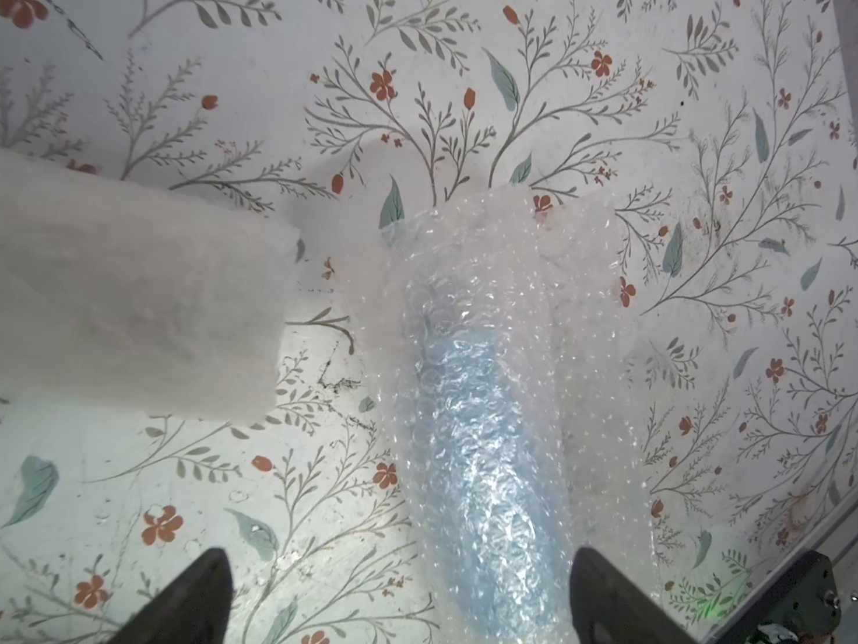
Q1. Is the blue vase @ (484, 486) left or right of the gripper, and by how much? Answer in inches.
A1. Right by 1.4 inches.

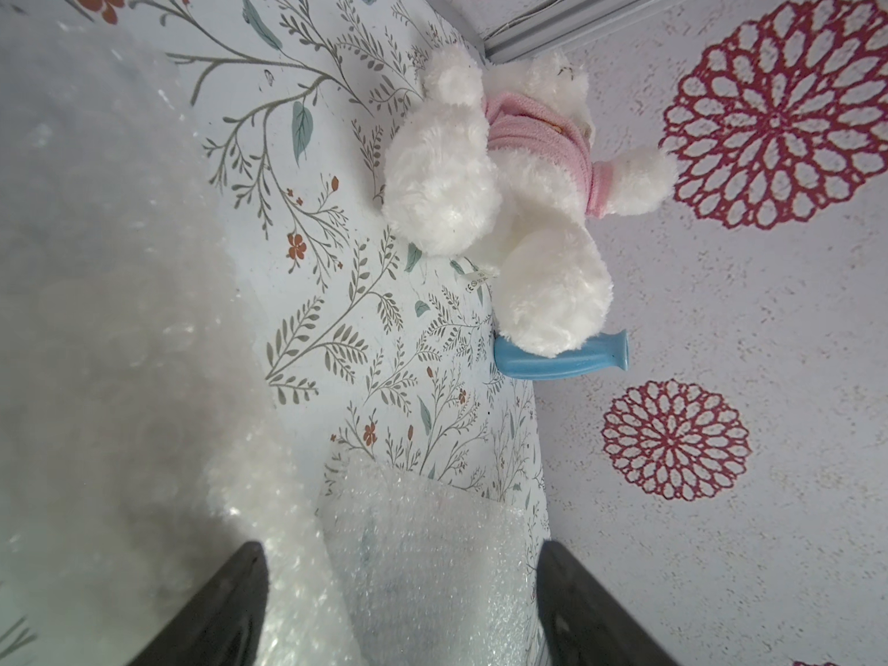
Q2. Is the white plush toy @ (491, 179) left or right of the gripper, and by how much? Answer in inches.
A2. Right by 2.0 inches.

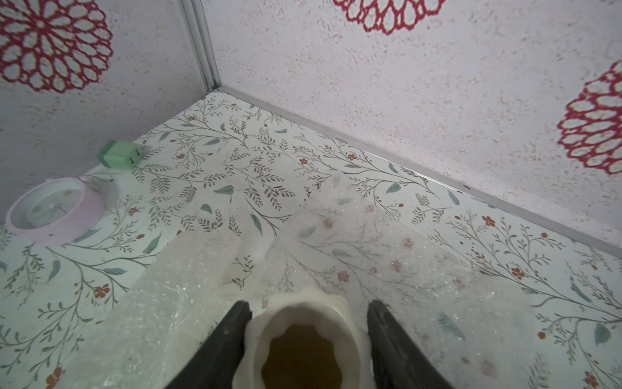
Q3. Is the green cube left or right of the gripper, and by how much? Answer in inches.
A3. Left by 12.0 inches.

